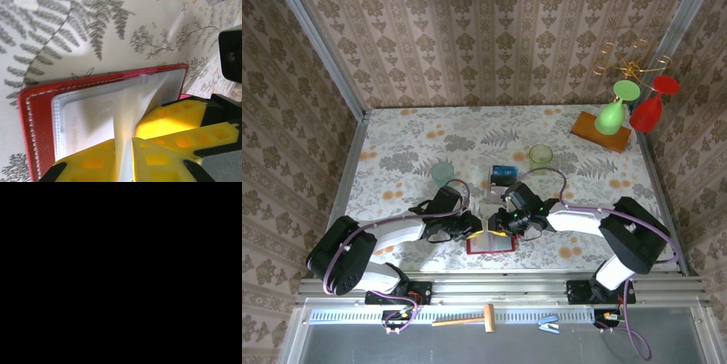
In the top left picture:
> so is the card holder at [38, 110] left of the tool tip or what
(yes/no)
yes
